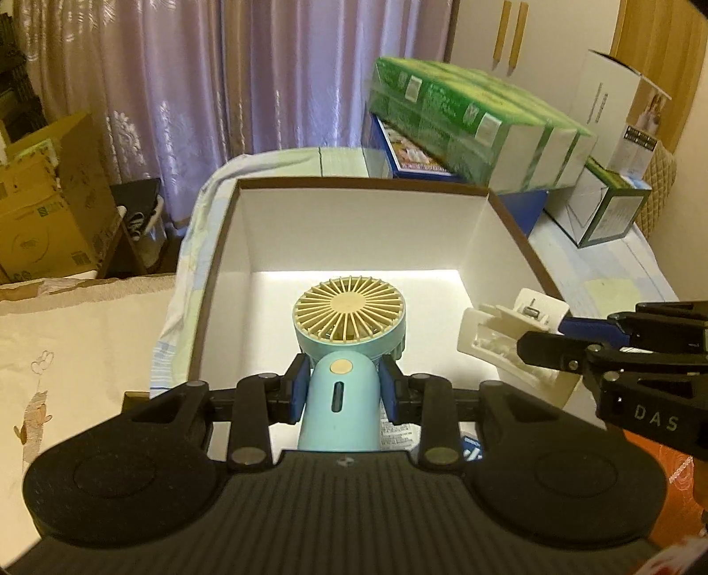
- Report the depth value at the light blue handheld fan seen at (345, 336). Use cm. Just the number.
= 14.3
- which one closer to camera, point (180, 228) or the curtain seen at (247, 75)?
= curtain seen at (247, 75)
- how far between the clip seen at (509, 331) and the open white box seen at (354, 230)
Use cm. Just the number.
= 18.9
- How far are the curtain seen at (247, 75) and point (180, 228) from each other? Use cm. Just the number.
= 82.3
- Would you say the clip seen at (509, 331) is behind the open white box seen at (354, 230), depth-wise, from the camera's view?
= no
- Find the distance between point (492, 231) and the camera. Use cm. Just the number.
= 29.7
